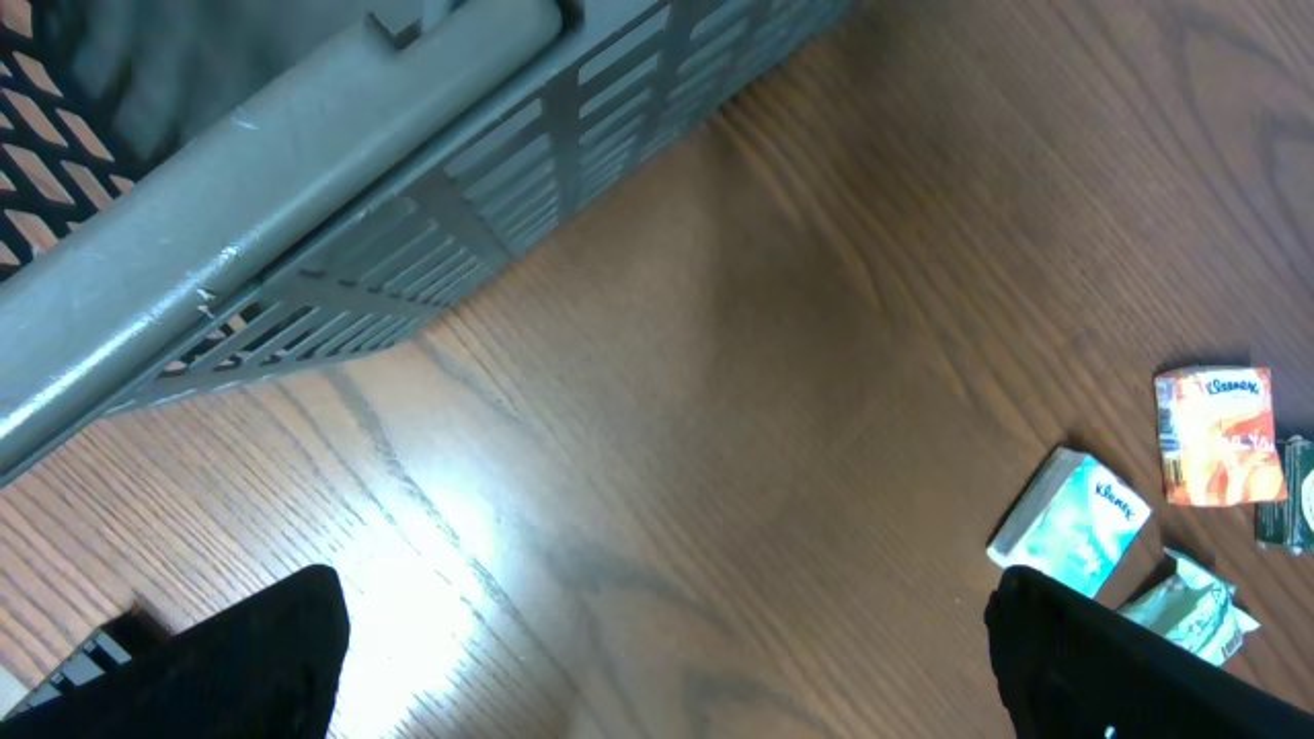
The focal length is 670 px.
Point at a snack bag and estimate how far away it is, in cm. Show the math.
Position in the image: (1216, 399)
Edges: (1211, 367), (1227, 506)
Size in the image = √((1227 − 1211)² + (506 − 367)²) = 140 px
Physical size ≈ 7.5 cm
Distance = focal length × physical size / size in the image = 670 × 7.5 / 140 = 35.9 cm
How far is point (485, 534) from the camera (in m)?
0.35
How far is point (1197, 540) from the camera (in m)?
0.38
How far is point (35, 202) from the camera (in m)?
0.24
